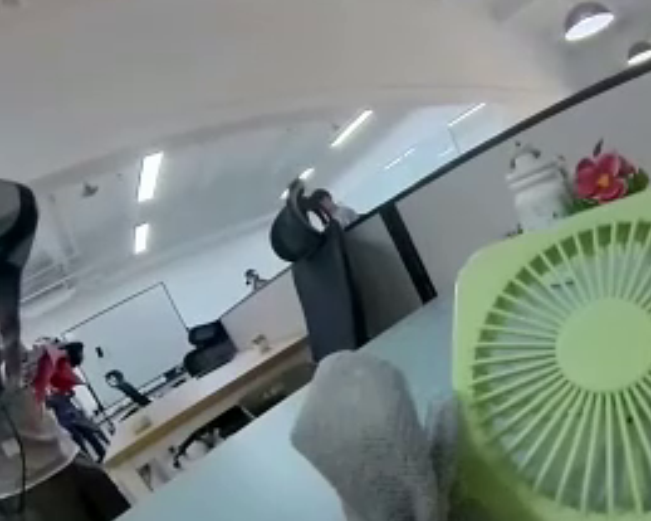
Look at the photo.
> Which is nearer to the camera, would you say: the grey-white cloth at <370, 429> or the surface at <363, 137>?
the grey-white cloth at <370, 429>
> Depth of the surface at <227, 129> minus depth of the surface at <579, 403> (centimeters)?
263.0 cm
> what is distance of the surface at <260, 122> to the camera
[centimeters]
284.0 cm
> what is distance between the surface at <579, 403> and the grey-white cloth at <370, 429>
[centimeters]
7.1 cm
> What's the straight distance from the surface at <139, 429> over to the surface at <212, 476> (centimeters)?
90.4 cm
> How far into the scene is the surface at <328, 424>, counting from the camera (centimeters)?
12.2 cm
